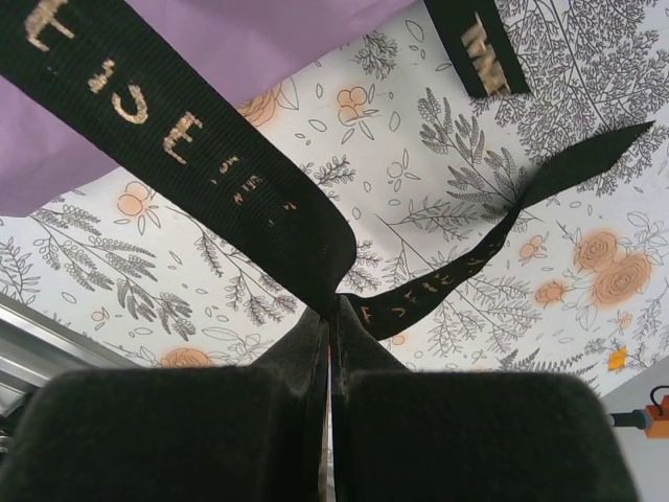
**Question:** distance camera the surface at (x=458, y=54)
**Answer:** The surface at (x=458, y=54) sits about 183 millimetres away.

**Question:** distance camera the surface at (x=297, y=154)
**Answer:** The surface at (x=297, y=154) sits about 191 millimetres away.

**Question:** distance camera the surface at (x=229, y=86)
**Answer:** The surface at (x=229, y=86) sits about 142 millimetres away.

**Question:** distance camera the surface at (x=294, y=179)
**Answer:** The surface at (x=294, y=179) sits about 104 millimetres away.

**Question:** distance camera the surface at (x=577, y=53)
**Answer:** The surface at (x=577, y=53) sits about 195 millimetres away.

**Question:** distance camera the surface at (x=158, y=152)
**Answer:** The surface at (x=158, y=152) sits about 85 millimetres away.

